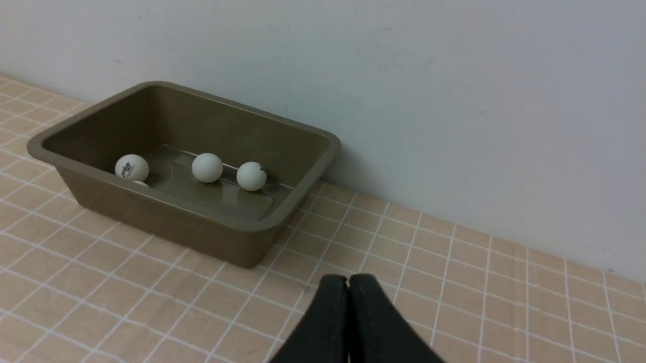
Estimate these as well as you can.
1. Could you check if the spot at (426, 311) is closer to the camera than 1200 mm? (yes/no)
yes
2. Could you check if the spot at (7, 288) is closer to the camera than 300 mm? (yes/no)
no
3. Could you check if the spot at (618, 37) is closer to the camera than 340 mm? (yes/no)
no
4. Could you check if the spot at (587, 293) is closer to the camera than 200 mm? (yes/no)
no
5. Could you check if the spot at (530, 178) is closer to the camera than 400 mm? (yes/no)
no
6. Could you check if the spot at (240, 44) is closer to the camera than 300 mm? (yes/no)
no
